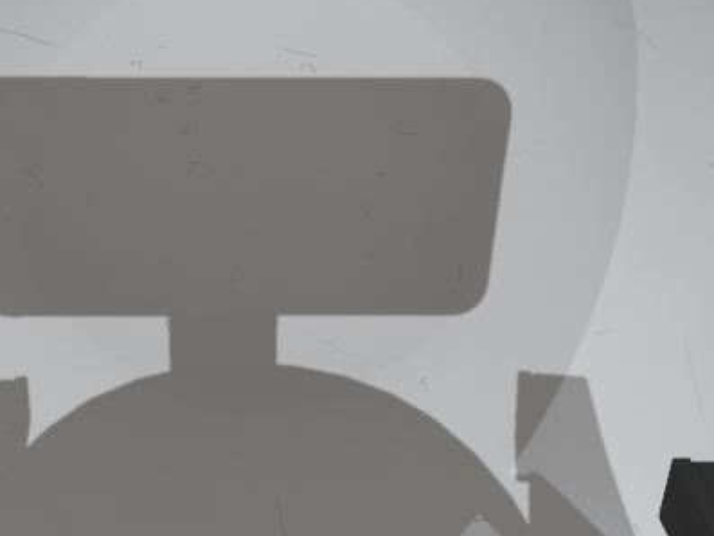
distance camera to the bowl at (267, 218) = 13.6 cm
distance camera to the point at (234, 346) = 14.8 cm
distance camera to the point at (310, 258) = 14.0 cm
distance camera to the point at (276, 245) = 13.9 cm
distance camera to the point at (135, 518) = 15.3 cm
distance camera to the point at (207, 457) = 15.6 cm
